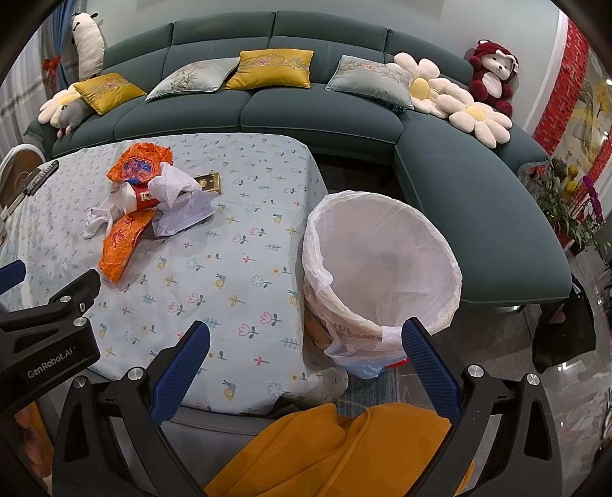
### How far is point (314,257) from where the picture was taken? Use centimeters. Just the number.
29.2

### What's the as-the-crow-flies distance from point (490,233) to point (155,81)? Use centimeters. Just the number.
193.3

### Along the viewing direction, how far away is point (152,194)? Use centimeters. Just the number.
28.0

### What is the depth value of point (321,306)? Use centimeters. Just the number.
28.4

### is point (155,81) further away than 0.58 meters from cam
yes

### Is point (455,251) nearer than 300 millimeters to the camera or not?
no

